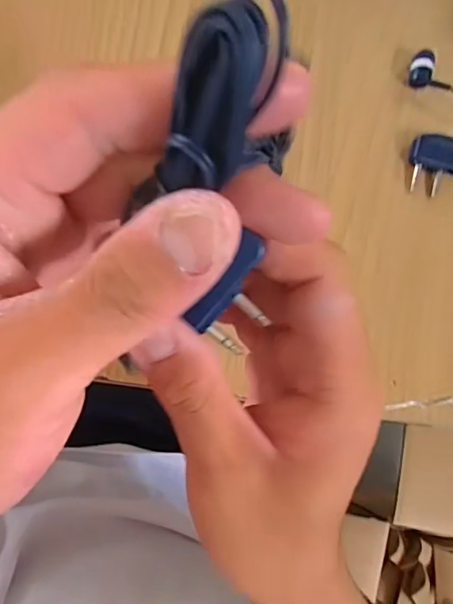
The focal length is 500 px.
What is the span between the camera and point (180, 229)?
105 mm

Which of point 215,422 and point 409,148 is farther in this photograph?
point 409,148

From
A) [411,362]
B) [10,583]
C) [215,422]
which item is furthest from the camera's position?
[10,583]

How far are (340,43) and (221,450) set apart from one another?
25.1cm

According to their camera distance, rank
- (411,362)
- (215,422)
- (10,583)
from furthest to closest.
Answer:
(10,583) → (411,362) → (215,422)

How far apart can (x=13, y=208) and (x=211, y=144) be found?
4.6cm

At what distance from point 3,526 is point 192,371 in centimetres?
29.0

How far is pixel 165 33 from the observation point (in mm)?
282

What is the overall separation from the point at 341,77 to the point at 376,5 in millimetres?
50

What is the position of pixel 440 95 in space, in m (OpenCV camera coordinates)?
(0.118, -0.112, 0.310)

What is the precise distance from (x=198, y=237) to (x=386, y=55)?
0.846 feet

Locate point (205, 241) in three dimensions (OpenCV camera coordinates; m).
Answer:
(-0.005, -0.012, 0.105)

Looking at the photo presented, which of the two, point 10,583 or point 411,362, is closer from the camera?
point 411,362

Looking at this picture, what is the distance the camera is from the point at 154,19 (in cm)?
28.4

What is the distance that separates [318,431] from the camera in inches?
5.81

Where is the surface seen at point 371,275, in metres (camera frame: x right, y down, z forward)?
(0.077, -0.012, 0.282)

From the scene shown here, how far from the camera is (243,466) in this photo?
0.149 m

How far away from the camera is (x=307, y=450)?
0.485 ft

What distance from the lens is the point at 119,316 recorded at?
0.106 m

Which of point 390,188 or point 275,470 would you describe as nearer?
point 275,470

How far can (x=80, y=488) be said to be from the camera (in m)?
0.358

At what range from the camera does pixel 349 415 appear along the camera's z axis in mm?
147
